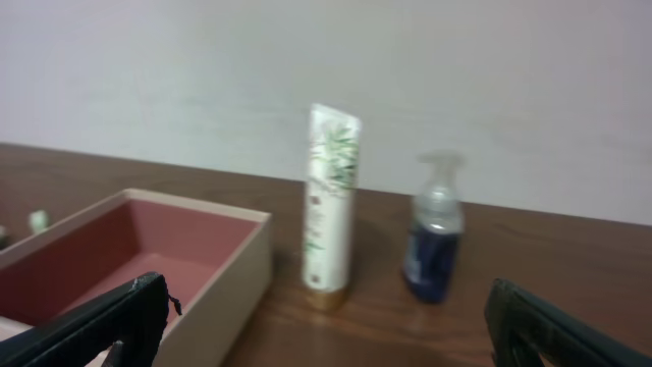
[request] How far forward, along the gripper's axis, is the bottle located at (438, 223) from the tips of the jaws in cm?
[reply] 22 cm
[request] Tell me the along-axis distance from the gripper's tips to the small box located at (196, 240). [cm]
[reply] 26 cm
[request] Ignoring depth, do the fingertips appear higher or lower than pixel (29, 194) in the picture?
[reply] Lower
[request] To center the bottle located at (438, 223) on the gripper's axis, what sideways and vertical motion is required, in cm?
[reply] Right: 12 cm; down: 11 cm
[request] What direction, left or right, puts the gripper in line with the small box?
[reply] Left
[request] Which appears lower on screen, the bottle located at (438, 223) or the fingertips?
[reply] The fingertips
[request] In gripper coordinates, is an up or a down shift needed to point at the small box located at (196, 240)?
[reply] Down
